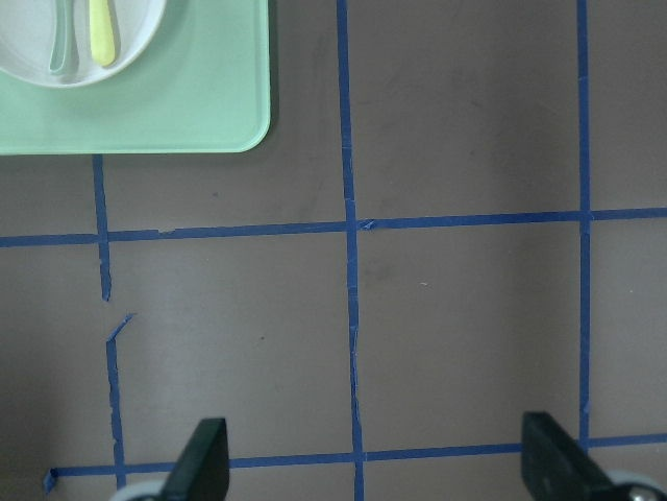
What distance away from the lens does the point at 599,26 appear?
1.544 ft

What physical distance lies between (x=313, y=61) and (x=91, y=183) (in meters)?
0.245

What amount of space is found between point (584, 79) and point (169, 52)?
404 millimetres

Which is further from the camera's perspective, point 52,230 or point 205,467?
point 52,230

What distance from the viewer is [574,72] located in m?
0.474

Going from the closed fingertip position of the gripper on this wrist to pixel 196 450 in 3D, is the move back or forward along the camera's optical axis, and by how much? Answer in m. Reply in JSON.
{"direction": "back", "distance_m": 0.036}

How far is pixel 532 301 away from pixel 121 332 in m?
0.415

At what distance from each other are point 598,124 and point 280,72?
12.50 inches

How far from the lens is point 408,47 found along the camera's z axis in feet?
1.533

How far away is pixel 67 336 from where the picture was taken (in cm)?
48.0

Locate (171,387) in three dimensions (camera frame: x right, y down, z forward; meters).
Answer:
(-0.165, 0.137, 0.488)

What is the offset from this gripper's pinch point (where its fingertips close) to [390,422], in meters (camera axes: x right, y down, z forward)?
(0.045, 0.117, 0.338)

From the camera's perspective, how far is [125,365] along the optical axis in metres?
0.485

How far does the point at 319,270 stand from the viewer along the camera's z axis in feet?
1.585

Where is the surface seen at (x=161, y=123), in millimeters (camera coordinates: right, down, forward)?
(-167, -123, 464)

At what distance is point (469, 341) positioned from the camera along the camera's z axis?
494mm

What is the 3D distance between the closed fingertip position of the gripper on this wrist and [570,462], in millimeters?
63

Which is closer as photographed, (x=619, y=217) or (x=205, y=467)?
(x=205, y=467)

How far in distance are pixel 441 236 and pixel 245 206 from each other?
0.645 feet

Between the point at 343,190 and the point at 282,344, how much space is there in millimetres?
166

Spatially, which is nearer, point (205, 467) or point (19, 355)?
point (205, 467)

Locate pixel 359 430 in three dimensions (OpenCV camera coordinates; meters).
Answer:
(0.025, 0.183, 0.498)

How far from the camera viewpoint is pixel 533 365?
498 millimetres

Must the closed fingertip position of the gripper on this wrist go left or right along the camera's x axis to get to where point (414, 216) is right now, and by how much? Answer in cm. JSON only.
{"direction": "right", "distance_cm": 6.7}

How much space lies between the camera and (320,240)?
1.576 feet
